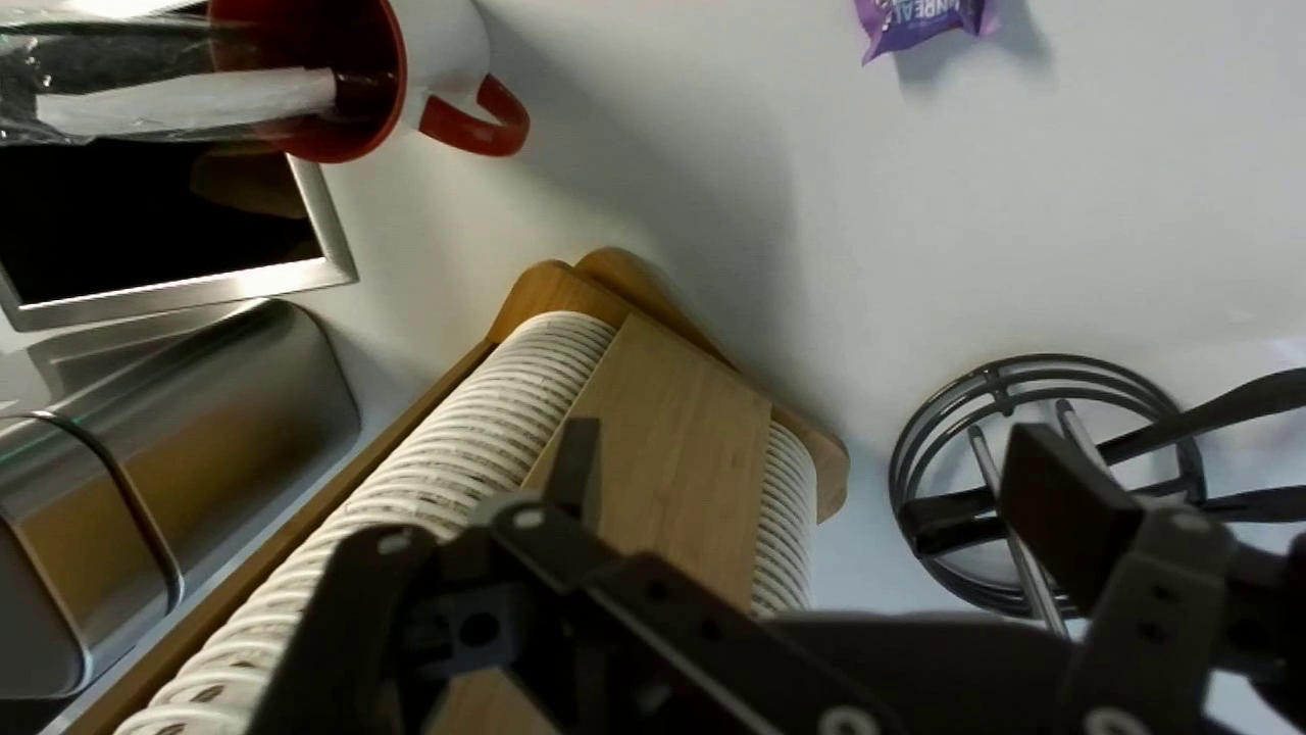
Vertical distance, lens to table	40.8 centimeters.
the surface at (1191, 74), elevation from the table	0.0 centimeters.
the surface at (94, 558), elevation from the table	19.5 centimeters.
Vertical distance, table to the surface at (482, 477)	18.8 centimeters.
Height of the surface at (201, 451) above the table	12.0 centimeters.
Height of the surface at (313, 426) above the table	4.2 centimeters.
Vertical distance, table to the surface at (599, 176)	0.0 centimeters.
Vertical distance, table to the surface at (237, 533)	12.4 centimeters.
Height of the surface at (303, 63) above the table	10.2 centimeters.
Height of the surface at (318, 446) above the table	4.3 centimeters.
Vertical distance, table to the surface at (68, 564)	20.6 centimeters.
